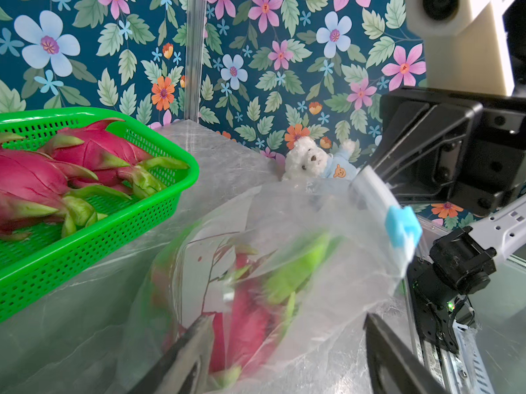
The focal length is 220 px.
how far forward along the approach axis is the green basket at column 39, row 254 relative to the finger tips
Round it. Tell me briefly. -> Something like 0.10 m.
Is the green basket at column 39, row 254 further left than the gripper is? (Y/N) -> Y
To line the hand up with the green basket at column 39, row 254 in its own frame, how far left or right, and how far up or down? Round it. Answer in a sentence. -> It's 0.24 m to the left and 0.05 m down in the gripper's frame.
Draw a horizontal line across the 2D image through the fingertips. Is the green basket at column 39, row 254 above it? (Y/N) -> Y.
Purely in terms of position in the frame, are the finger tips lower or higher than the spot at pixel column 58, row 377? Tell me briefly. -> The finger tips are higher in the frame.
